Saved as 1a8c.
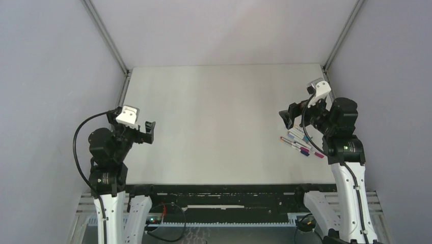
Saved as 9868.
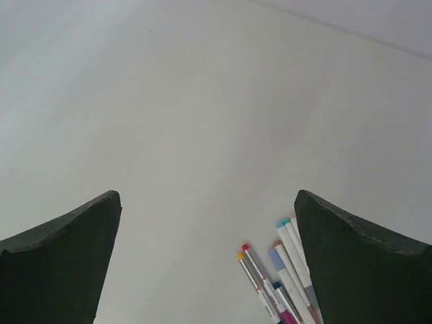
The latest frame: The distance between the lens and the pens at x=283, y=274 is 402 millimetres.
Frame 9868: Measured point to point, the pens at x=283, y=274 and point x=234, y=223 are 99 millimetres apart.
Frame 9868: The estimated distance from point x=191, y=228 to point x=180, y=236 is 19 millimetres.
